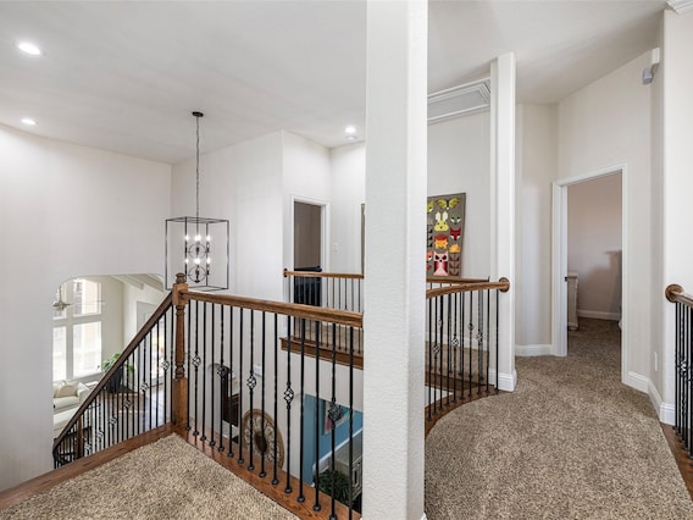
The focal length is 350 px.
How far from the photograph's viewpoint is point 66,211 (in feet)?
17.6

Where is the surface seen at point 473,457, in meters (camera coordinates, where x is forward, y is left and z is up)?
(2.03, -0.73, -1.13)

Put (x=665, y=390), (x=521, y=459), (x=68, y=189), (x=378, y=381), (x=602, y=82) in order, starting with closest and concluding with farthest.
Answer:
(x=378, y=381) → (x=521, y=459) → (x=665, y=390) → (x=602, y=82) → (x=68, y=189)

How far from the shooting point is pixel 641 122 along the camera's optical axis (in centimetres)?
313

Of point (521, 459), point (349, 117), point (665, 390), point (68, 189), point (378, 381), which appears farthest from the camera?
point (68, 189)

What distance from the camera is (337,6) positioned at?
2465mm

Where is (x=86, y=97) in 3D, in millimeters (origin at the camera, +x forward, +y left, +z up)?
(3832, 2854, 1785)

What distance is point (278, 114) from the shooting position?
4385mm

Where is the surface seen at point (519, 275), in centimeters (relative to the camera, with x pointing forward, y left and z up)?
(417, -203, -18)

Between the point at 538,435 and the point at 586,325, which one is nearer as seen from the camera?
the point at 538,435

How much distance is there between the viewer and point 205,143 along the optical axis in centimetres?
553

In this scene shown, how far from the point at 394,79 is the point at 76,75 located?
357 cm

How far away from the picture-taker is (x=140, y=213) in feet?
20.6

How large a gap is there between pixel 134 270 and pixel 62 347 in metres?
4.84

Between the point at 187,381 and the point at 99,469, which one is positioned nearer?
the point at 99,469

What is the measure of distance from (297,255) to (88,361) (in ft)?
23.2

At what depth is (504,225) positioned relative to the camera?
10.2 feet

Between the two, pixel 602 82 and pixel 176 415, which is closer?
pixel 176 415

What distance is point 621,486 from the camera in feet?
5.85

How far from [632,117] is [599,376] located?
2.42m

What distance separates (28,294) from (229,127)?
12.0 ft

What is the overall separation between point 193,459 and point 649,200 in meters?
3.99

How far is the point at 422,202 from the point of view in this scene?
1.50m
